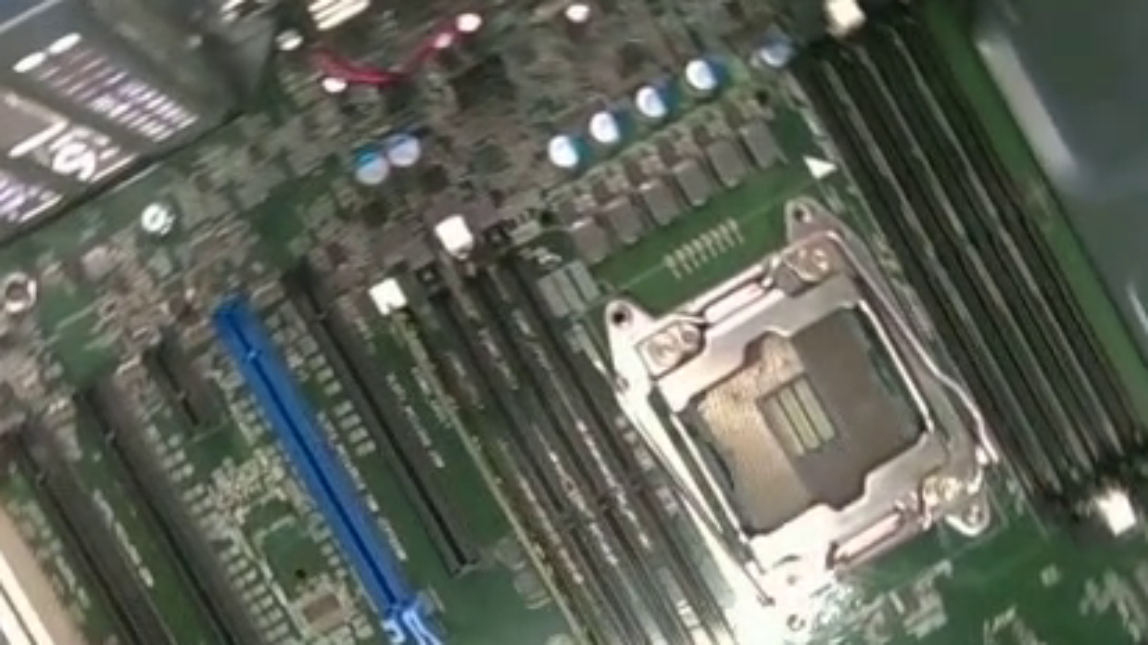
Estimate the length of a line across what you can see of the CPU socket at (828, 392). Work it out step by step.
True size ≈ 7.6 cm
Endpoints: (684, 492), (916, 333)
Apparent size = √((916 − 684)² + (492 − 333)²) = 281 px
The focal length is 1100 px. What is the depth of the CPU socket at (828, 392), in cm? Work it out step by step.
Distance = focal length × true size / apparent size = 1100 × 7.6 / 281 = 29.8 cm
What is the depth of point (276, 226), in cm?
28.7
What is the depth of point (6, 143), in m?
0.224
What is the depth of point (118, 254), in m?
0.285
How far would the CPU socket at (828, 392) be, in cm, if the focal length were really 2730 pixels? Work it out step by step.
Distance = focal length × true size / apparent size = 2730 × 7.6 / 281 = 73.8 cm
